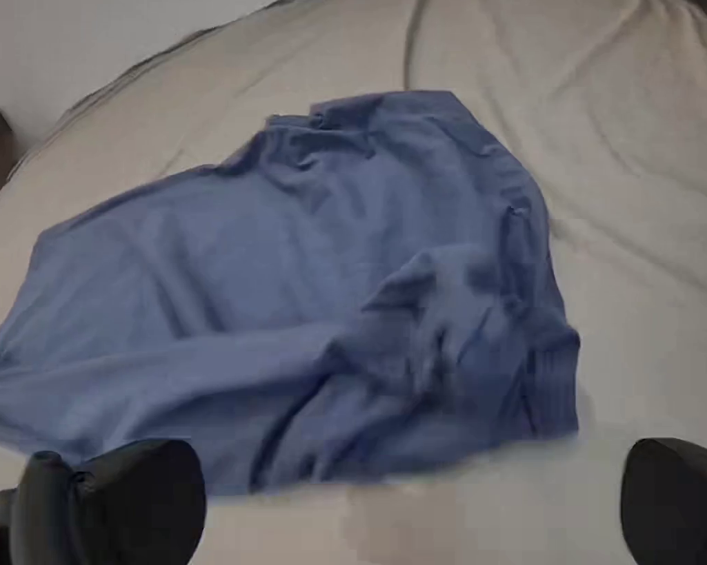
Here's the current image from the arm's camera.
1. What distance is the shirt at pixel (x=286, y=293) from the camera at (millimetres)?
roughly 284 mm
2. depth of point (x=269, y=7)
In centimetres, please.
roughly 104.0 cm
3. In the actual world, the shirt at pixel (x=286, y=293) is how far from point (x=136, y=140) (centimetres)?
roughly 56.2 cm
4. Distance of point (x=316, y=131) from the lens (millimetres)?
roughly 338 mm
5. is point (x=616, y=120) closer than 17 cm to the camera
no
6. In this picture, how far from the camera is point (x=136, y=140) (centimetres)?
roughly 63.0 cm
